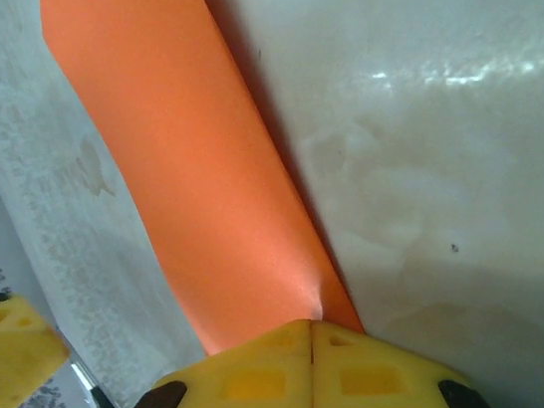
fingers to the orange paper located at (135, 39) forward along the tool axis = 3.9 centimetres
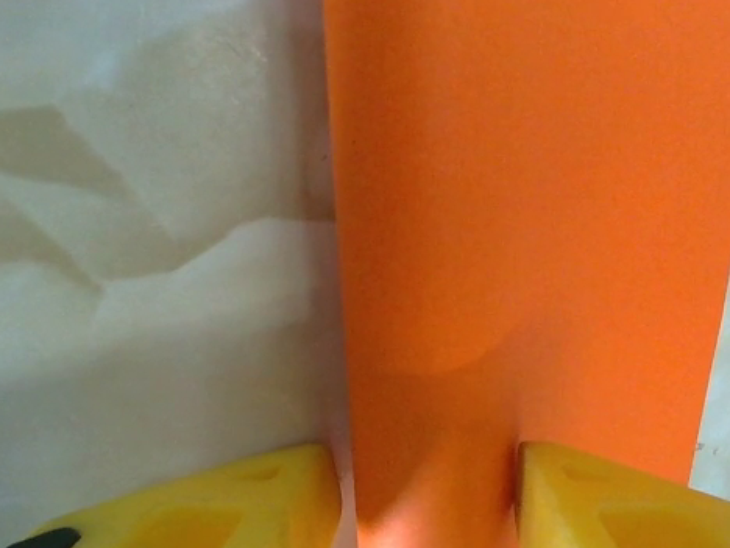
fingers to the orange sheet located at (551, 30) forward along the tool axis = 1.9 centimetres
